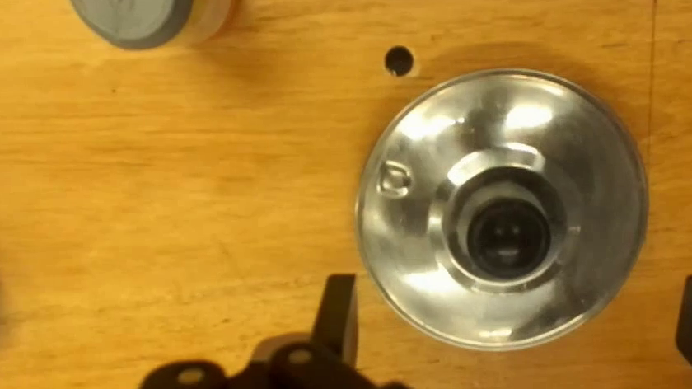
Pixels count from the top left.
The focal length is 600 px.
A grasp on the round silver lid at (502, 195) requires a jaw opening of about 3.6in.
